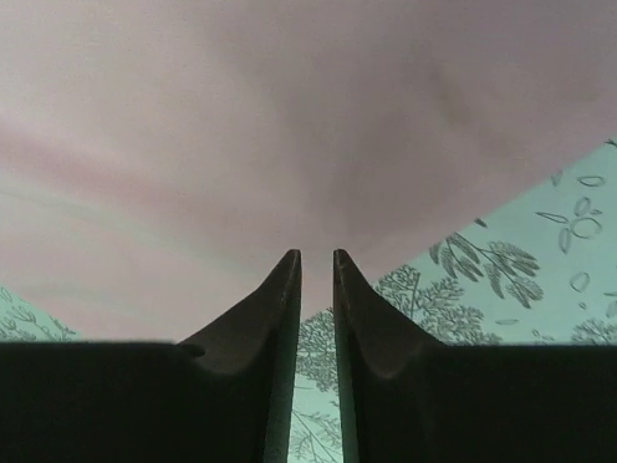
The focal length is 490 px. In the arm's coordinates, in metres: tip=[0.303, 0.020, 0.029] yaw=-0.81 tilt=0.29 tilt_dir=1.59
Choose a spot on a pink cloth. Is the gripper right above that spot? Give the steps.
Pink cloth: at (179, 86)
Where the gripper would land: (329, 216)
Gap right in the picture ≈ -0.046 m
Gap up in the picture ≈ 0.043 m
Picture right, in the arm's axes = (cos(yaw), sin(yaw)) = (cos(-0.81), sin(-0.81)) = (0.689, -0.724)
Picture up, in the arm's axes = (-sin(yaw), cos(yaw)) = (0.724, 0.689)
Move = gap right · picture right + gap up · picture up = -0.046 · (0.689, -0.724) + 0.043 · (0.724, 0.689) = (-0.001, 0.063) m
Goal = tip + move = (0.303, 0.020) + (-0.001, 0.063) = (0.302, 0.083) m
Distance to move = √((-0.001)² + 0.063²) = 0.063 m
Lined up (within 0.02 m)? 0.063 ≥ 0.02, so no
